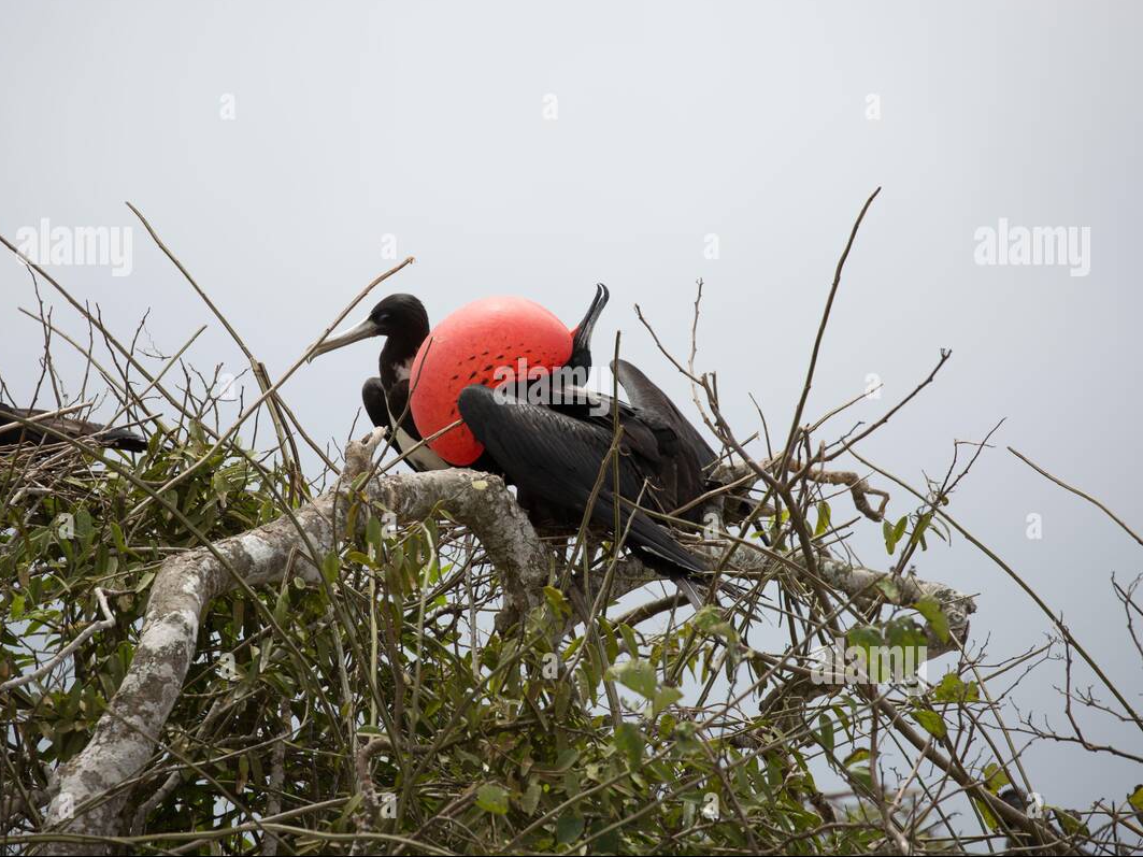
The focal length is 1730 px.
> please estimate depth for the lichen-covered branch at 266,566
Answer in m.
approx. 2.48m
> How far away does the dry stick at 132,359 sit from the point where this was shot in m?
approx. 2.34m
